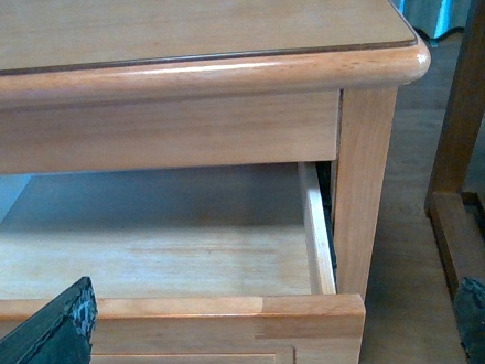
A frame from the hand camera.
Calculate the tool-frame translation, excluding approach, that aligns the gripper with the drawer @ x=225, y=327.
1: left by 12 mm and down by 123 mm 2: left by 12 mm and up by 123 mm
1
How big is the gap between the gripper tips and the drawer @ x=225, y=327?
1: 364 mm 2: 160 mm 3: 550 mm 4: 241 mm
2
